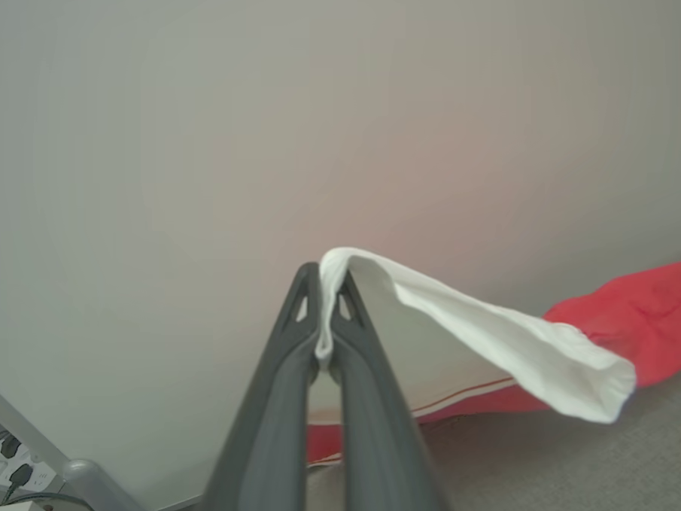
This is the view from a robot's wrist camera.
Input: Distance of point (239, 289) from the lens?
Output: Roughly 36.9 cm from the viewpoint.
Input: Depth reading at point (377, 58)?
Output: That's 30.3 cm.
Input: Quick one: depth of point (360, 159)?
Output: It's about 34.1 cm away.
